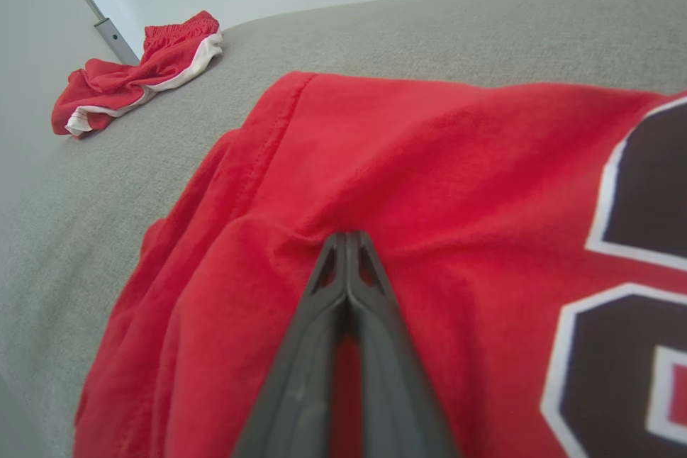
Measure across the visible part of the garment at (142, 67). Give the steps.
Real span: about 19.8 cm
Edge pixels: (51, 119), (218, 25)
Span in the image = sqrt((218 - 51)^2 + (119 - 25)^2) = 192 px
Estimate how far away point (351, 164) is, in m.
0.112
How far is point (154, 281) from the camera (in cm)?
11.9
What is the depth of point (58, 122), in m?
0.349
